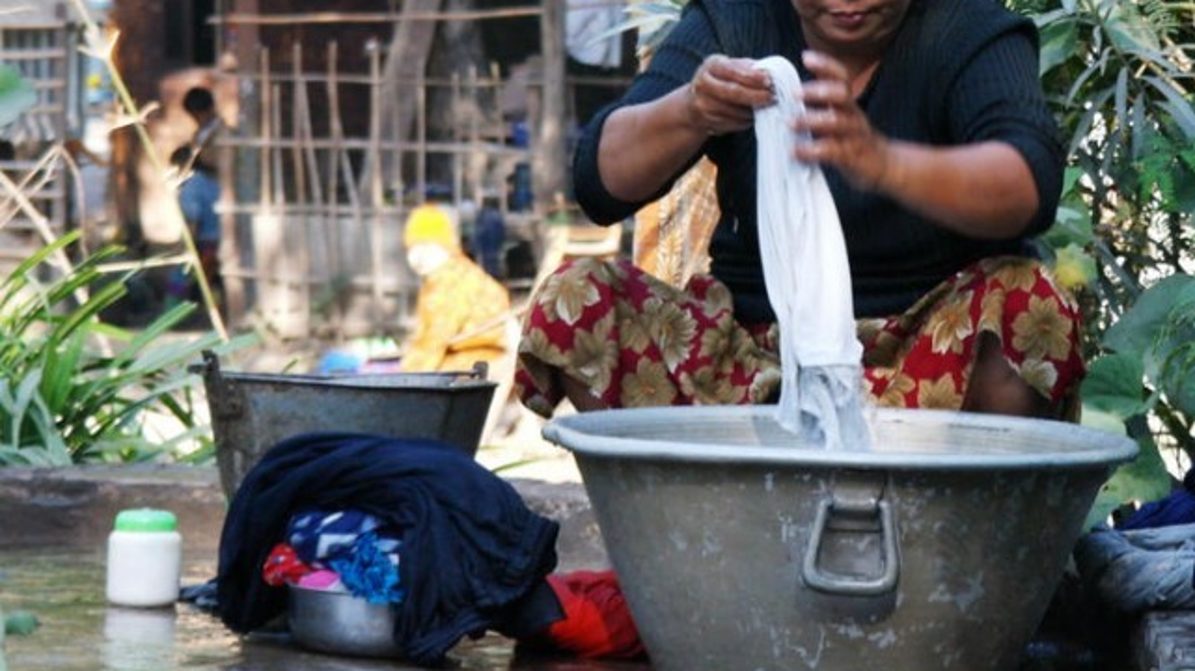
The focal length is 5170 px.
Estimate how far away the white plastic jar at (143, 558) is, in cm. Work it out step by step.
Edge pixels: (143, 508), (143, 608)
Real span ≈ 16.8 cm
Span in the image = 608 - 508 = 100 px
Depth = focal length × real span / span in the image = 5170 × 16.8 / 100 = 868.6 cm
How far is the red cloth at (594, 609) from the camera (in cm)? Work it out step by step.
Edge pixels: (546, 632), (637, 632)
Real span ≈ 13.7 cm
Span in the image = 637 - 546 = 91 px
Depth = focal length × real span / span in the image = 5170 × 13.7 / 91 = 778.3 cm
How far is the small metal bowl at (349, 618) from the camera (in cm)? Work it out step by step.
Edge pixels: (286, 618), (394, 627)
Real span ≈ 16.0 cm
Span in the image = √((394 - 286)² + (627 - 618)²) = 108 px
Depth = focal length × real span / span in the image = 5170 × 16.0 / 108 = 765.9 cm
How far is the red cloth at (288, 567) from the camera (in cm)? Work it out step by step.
Edge pixels: (265, 582), (297, 551)
Real span ≈ 6.6 cm
Span in the image = √((297 - 265)² + (582 - 551)²) = 45 px
Depth = focal length × real span / span in the image = 5170 × 6.6 / 45 = 758.3 cm
